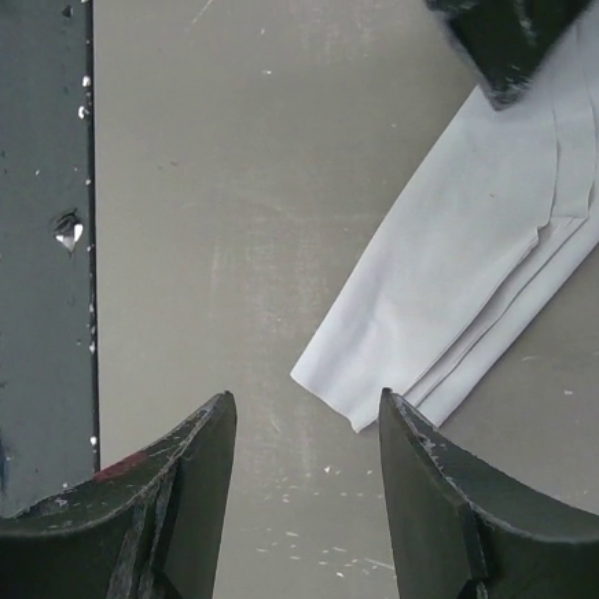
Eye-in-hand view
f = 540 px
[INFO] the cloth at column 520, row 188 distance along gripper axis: 0.134m.
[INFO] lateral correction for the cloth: Right.
